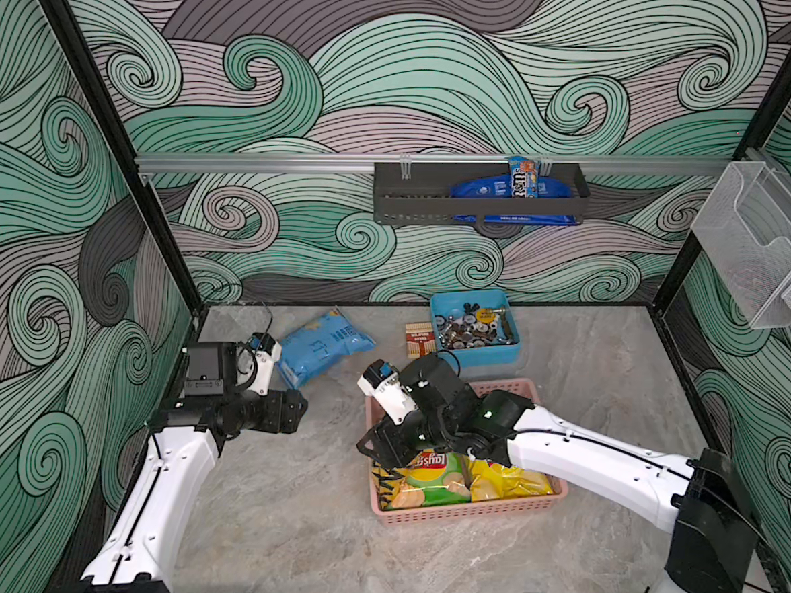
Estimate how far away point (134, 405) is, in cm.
100.8
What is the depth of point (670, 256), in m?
1.165
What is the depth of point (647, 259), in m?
1.176
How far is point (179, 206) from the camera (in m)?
1.069
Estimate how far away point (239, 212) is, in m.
1.084
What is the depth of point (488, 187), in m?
0.949
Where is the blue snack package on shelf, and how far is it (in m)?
(522, 181), 0.915 m
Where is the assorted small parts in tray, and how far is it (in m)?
(476, 328), 1.174 m
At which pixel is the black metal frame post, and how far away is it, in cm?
(140, 195), 100.3 cm
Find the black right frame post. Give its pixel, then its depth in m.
(679, 259), 1.161 m
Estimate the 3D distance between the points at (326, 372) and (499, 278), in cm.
48.8
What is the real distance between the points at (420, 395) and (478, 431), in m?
0.091
